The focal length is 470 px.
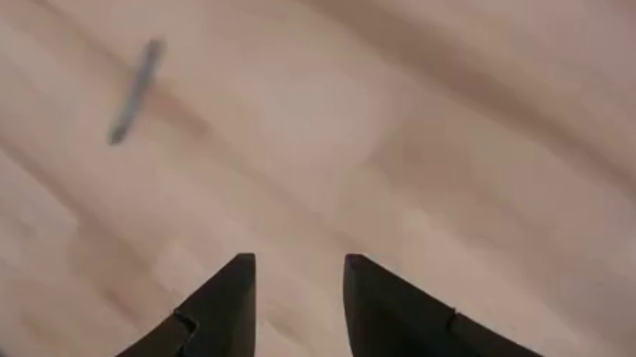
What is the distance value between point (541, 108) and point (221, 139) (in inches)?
8.31

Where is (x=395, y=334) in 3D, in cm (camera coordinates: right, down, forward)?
(1.2, 2.6, 7.7)

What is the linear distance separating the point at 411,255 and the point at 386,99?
0.350ft

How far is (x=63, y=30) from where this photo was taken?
0.362 m

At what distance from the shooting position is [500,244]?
0.312 meters

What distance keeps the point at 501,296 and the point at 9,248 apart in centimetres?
42.3

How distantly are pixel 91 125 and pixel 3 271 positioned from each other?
184mm

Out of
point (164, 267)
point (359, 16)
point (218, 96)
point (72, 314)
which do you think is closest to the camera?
point (359, 16)

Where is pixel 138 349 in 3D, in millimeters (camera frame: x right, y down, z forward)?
(-24, 23, 60)

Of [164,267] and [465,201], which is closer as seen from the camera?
[465,201]

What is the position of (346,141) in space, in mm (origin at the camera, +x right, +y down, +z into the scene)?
(18, -25, 324)

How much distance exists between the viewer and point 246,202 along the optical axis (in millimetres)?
347

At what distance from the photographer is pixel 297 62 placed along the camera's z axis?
32.4 cm

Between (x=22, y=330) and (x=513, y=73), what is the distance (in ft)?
1.556

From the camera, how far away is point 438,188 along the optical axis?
1.035ft

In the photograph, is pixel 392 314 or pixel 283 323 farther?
pixel 283 323

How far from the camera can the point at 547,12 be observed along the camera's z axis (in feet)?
0.947

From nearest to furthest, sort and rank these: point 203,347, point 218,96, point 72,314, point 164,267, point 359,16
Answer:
point 203,347 < point 359,16 < point 218,96 < point 164,267 < point 72,314

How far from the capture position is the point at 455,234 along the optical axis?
1.039ft

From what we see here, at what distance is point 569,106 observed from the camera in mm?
293

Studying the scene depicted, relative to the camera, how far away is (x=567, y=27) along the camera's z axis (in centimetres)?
28.8

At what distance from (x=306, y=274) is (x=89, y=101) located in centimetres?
22.6

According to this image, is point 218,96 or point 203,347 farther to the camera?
point 218,96
